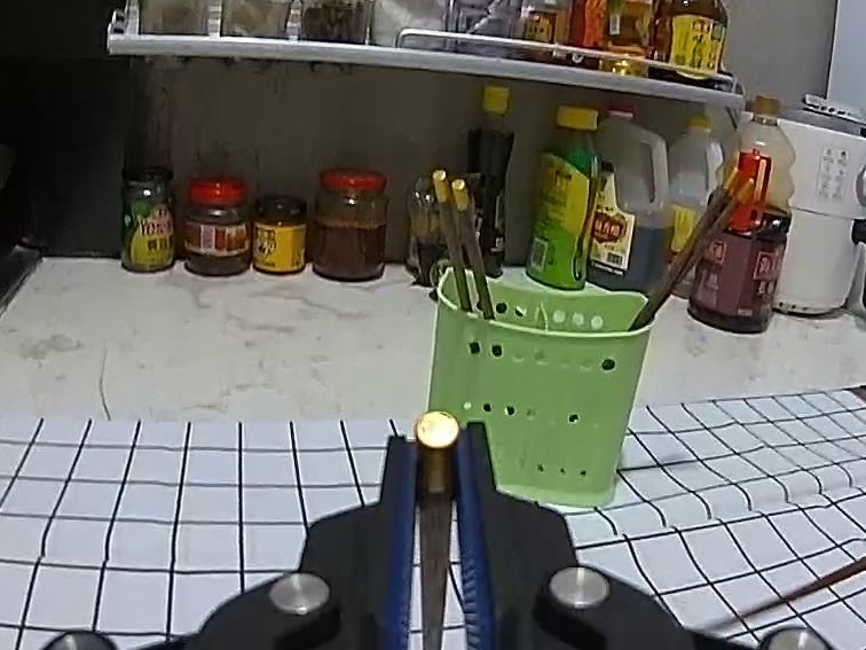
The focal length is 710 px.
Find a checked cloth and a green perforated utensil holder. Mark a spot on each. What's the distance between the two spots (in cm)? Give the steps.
Checked cloth: at (29, 545), depth ≈ 34.4 cm
Green perforated utensil holder: at (541, 380), depth ≈ 44.1 cm
Difference across the image ≈ 31.7 cm
Depth difference = 44.1 − 34.4 = 9.7 cm
Total distance = √(difference across the image² + depth difference²) = √(31.7² + 9.7²) = 33.2 cm
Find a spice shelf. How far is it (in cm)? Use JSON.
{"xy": [417, 51], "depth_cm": 74.8}
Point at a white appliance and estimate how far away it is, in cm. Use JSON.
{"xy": [829, 212], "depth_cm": 86.0}
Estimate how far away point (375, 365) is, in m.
0.661
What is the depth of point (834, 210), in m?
0.858
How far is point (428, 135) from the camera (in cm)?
91.6
